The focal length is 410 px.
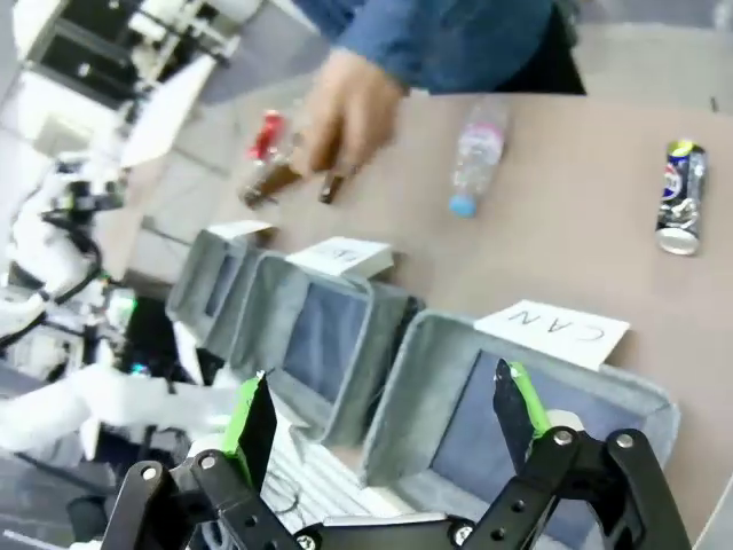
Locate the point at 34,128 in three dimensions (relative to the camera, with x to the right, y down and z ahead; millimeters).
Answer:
(-4302, -1998, 3919)

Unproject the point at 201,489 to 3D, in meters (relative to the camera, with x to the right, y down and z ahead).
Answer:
(-0.042, 0.053, 0.092)

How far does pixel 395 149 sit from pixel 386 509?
0.543 metres

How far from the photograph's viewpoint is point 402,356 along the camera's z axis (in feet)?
1.430

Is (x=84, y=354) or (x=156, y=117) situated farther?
(x=156, y=117)

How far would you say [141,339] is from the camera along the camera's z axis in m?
1.829

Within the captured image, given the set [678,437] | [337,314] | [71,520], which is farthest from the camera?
[71,520]

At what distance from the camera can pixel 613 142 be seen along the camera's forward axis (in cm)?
43.1

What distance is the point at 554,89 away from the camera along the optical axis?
698 millimetres

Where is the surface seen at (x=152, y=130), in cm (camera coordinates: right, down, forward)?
(-119.6, -85.5, 202.5)

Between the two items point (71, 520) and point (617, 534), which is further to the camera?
point (71, 520)

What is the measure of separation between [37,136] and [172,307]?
5272mm

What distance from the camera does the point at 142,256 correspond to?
2348 mm

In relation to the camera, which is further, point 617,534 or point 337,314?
point 337,314

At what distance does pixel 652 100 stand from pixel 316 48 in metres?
2.495

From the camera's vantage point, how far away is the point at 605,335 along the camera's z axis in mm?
336

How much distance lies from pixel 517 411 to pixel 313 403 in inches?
21.31

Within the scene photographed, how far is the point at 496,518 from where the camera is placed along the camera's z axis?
74 mm

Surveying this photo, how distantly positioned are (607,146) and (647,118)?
0.223ft

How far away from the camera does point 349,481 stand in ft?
2.405

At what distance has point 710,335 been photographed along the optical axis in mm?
312

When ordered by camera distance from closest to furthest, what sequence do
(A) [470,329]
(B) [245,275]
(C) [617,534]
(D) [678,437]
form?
(C) [617,534] < (D) [678,437] < (A) [470,329] < (B) [245,275]

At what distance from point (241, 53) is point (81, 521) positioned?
15.531 feet
